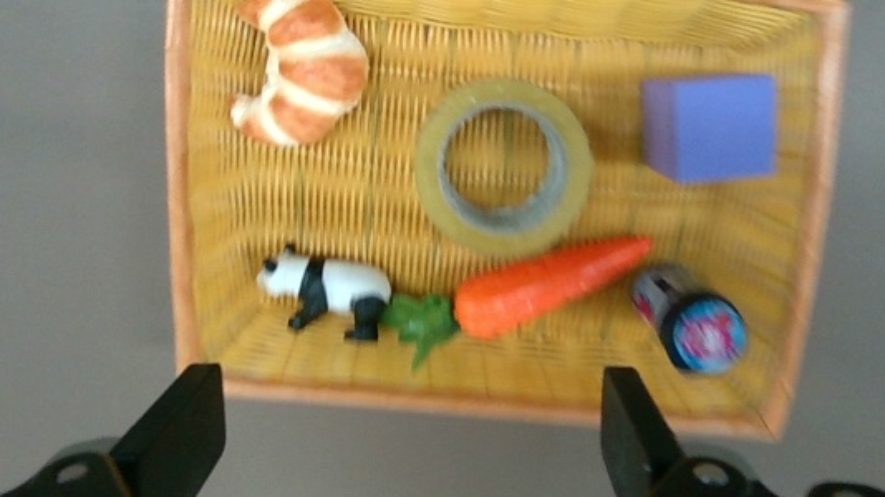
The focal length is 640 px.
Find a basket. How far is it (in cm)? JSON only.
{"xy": [444, 20], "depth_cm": 42.4}
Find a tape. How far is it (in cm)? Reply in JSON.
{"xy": [526, 229], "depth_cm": 40.7}
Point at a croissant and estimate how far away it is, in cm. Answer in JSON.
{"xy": [317, 62], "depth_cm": 38.2}
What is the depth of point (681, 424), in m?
0.418
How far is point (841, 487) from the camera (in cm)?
9.9
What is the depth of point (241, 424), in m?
0.474
